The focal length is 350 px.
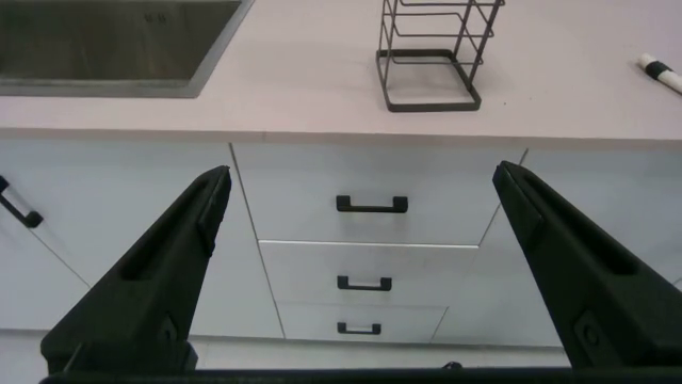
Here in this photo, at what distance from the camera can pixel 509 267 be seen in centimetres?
61.4

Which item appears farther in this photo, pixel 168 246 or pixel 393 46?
pixel 393 46

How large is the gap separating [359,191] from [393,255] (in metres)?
0.163

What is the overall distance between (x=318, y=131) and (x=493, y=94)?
245 mm

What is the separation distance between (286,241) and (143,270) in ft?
1.587

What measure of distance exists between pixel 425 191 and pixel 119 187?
42.3 centimetres

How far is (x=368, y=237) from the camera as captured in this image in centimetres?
55.2

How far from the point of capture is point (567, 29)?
634mm

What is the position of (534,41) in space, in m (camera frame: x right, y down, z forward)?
(0.329, -0.267, 0.591)

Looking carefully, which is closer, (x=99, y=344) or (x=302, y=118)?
(x=99, y=344)

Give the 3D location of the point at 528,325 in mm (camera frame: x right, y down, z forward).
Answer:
(422, 287, 786)

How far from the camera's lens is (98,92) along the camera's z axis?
0.456m

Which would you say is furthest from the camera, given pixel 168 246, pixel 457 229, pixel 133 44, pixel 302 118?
pixel 133 44

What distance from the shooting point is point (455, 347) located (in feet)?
3.061

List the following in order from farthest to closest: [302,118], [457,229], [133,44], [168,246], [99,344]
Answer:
[133,44] > [457,229] > [302,118] > [168,246] > [99,344]

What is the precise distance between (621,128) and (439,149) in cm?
21.2

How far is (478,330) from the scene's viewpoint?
79.8 cm

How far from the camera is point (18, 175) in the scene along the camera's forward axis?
478mm

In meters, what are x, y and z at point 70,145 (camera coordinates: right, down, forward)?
(-0.334, -0.065, 0.432)

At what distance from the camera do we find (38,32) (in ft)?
2.445

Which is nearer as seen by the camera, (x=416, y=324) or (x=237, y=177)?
(x=237, y=177)

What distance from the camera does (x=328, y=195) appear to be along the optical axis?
488 mm

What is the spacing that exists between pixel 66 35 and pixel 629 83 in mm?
1041
